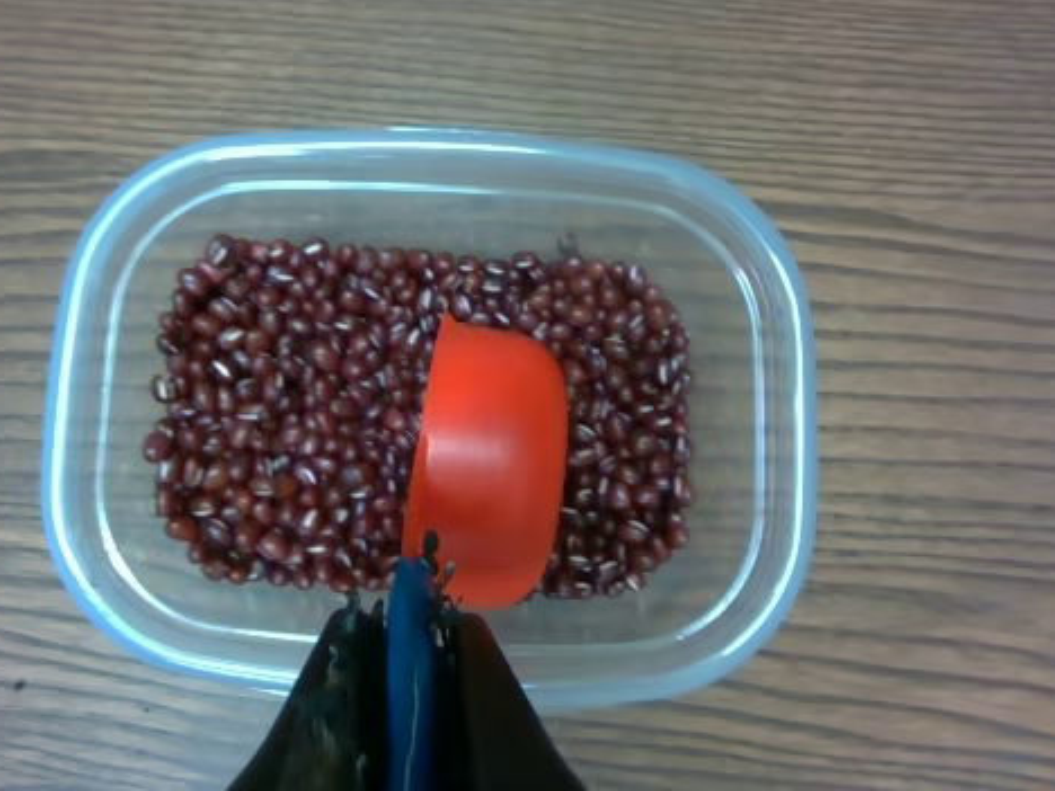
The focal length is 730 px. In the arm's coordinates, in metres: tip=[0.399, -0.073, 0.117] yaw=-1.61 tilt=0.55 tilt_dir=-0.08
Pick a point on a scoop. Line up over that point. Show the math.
Scoop: at (485, 494)
Spot straight below the gripper: (430, 650)
Gap right in the image ≈ 0.010 m
Gap up in the image ≈ 0.019 m
Image right, in the arm's axes = (cos(yaw), sin(yaw)) = (cos(-1.61), sin(-1.61)) = (-0.039, -0.999)
Image up, in the arm's axes = (-sin(yaw), cos(yaw)) = (0.999, -0.039)
Move = gap right * image right + gap up * image up = 0.010 * (-0.039, -0.999) + 0.019 * (0.999, -0.039) = (0.019, -0.011) m
New position = tip + move = (0.399, -0.073) + (0.019, -0.011) = (0.418, -0.084) m
Distance to move = sqrt(0.019^2 + (-0.011)^2) = 0.022 m
Lined up before moving (within 0.02 m)? 0.022 >= 0.02, so no
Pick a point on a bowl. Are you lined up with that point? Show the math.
Bowl: at (465, 192)
Spot straight below the gripper: (430, 650)
Gap right in the image ≈ 0.008 m
Gap up in the image ≈ 0.084 m
Image right, in the arm's axes = (cos(yaw), sin(yaw)) = (cos(-1.61), sin(-1.61)) = (-0.039, -0.999)
Image up, in the arm's axes = (-sin(yaw), cos(yaw)) = (0.999, -0.039)
Move = gap right * image right + gap up * image up = 0.008 * (-0.039, -0.999) + 0.084 * (0.999, -0.039) = (0.084, -0.011) m
New position = tip + move = (0.399, -0.073) + (0.084, -0.011) = (0.483, -0.084) m
Distance to move = sqrt(0.084^2 + (-0.011)^2) = 0.085 m
Lined up (within 0.02 m)? 0.085 >= 0.02, so no
